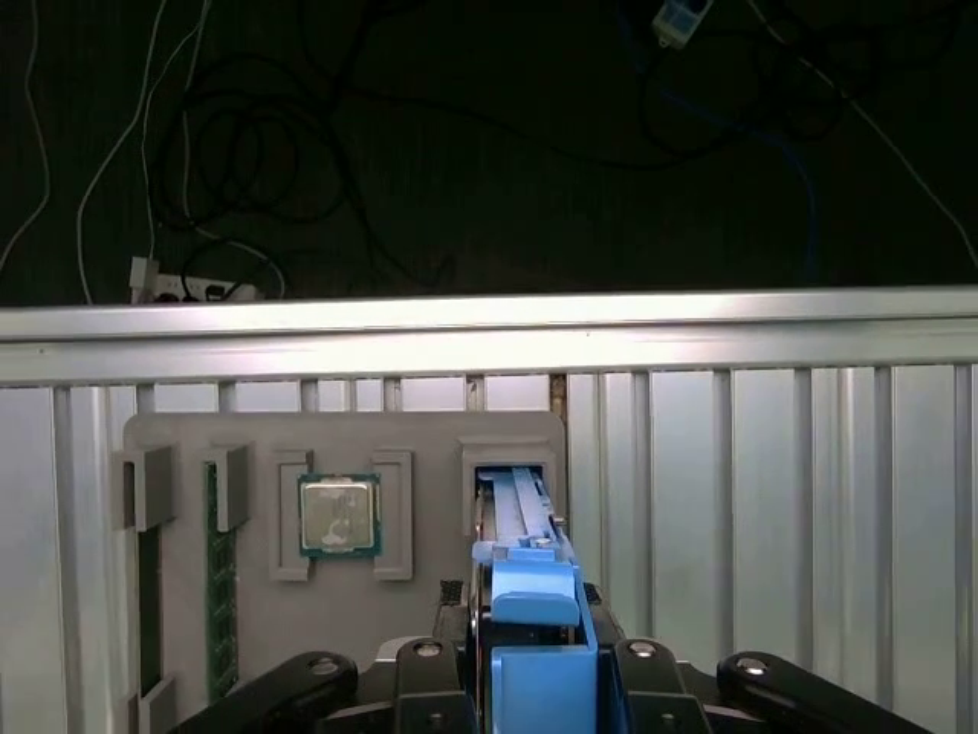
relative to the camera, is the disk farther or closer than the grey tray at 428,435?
closer
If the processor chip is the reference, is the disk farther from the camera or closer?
closer
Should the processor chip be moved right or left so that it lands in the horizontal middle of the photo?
right
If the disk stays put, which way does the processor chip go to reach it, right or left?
right
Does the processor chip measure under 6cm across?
yes
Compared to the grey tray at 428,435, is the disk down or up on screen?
down
